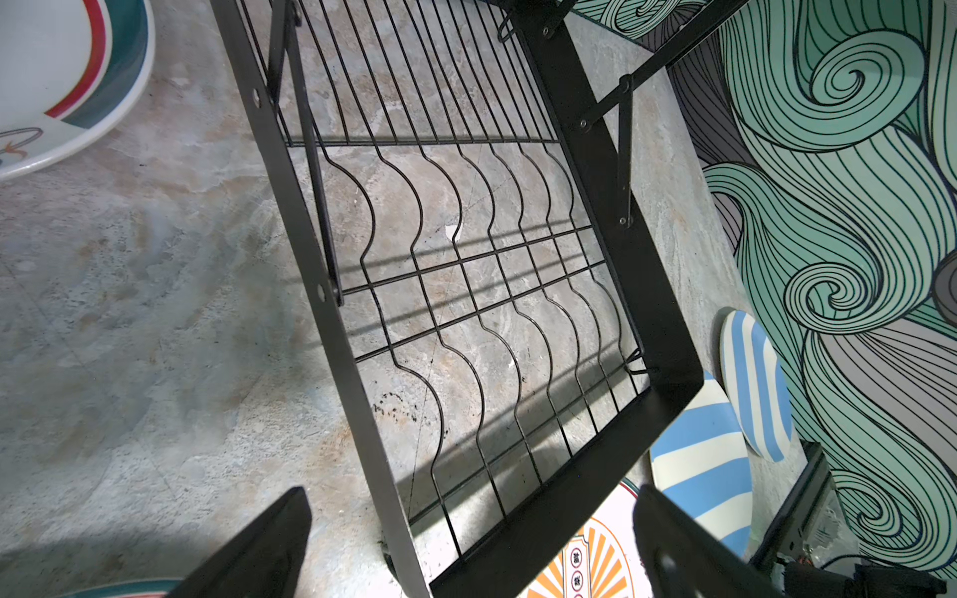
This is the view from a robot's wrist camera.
What distance along the pointing axis separates the jaws from the plate seen at (78, 48), in cm? Use a full sentence.
=> The forward distance from the fingertips along the approach axis to the plate seen at (78, 48) is 14.2 cm.
To get my fingers lined up with the plate seen at (78, 48), which way and how far do I move sideways, in cm? Use a full sentence.
=> Relative to the jaws, the side-to-side position of the plate seen at (78, 48) is 19.7 cm left.
